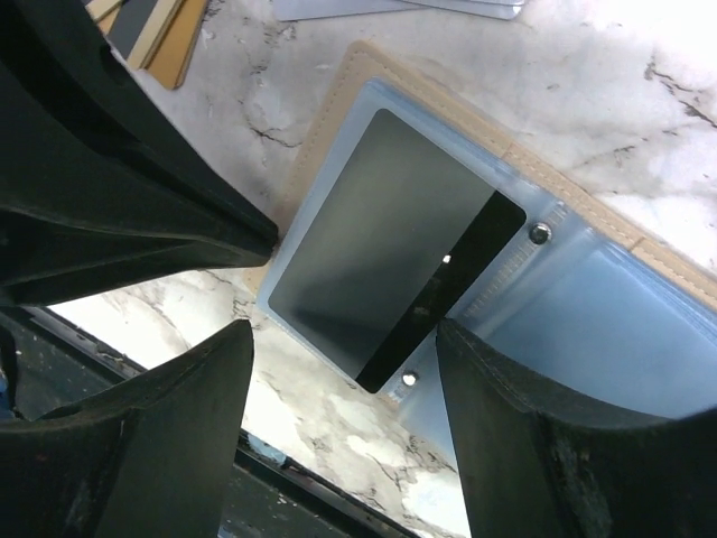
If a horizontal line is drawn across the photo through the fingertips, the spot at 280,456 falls below it.
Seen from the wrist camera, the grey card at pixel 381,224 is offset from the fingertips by 1.3 centimeters right.
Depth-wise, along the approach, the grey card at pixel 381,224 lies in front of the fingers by 2.3 centimeters.
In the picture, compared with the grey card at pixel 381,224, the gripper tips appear lower.
